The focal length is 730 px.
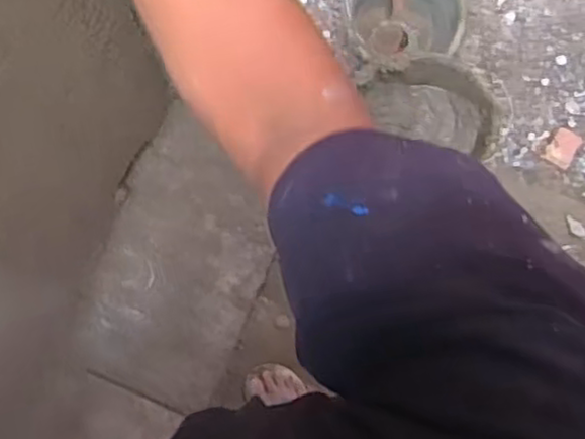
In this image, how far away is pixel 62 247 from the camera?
1.17m

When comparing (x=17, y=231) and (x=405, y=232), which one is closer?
(x=405, y=232)

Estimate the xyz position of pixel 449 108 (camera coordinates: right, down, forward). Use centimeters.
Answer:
(30.2, -21.3, 138.4)

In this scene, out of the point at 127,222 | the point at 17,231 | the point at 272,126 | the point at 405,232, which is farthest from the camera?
the point at 127,222

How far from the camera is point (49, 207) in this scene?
1.05 metres

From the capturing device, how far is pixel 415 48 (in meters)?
1.44

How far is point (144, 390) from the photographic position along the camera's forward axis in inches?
54.35

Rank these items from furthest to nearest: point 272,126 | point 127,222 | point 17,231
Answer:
point 127,222, point 17,231, point 272,126

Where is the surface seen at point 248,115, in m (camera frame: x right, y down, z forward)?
(-0.024, -0.057, 0.397)

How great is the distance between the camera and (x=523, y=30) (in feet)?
4.88

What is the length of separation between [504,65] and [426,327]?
53.19 inches

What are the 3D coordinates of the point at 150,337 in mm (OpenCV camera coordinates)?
(-263, 217, 1388)

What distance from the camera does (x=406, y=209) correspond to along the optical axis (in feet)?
1.03

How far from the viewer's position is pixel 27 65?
2.659 feet

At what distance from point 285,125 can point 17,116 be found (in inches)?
21.78

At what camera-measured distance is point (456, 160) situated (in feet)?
1.22

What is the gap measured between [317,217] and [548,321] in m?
0.12

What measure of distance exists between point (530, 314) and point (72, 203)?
38.80 inches

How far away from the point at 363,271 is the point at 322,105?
0.388 feet

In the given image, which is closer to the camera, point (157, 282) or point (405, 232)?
point (405, 232)

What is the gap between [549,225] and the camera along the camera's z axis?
4.775 feet

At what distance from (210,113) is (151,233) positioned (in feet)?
3.26
